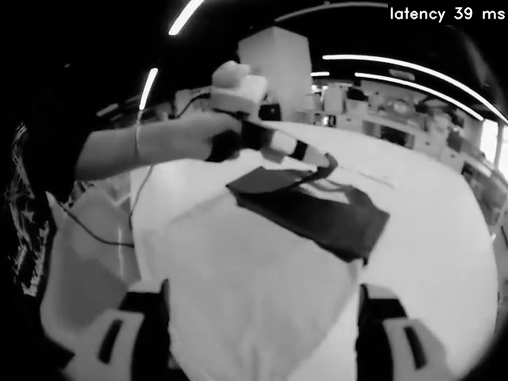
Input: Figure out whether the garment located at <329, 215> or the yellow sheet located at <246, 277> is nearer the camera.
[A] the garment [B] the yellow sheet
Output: B
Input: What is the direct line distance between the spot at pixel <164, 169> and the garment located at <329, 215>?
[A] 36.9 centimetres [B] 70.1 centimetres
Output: B
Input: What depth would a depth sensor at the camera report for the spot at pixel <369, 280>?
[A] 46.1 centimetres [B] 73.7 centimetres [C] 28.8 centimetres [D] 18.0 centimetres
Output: D
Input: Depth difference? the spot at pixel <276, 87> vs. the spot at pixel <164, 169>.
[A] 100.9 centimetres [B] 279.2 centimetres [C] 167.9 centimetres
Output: C
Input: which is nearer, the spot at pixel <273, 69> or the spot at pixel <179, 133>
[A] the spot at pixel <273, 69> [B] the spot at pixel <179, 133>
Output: B
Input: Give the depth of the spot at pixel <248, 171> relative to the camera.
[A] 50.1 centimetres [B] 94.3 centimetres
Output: A
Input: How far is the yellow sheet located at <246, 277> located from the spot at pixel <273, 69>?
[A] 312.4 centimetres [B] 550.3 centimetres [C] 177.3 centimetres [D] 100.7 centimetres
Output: A
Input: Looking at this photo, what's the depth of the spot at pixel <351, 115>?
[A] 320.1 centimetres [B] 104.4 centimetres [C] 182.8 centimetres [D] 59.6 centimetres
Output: C
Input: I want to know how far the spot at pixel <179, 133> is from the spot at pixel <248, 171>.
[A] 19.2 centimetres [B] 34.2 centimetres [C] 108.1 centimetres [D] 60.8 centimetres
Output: B
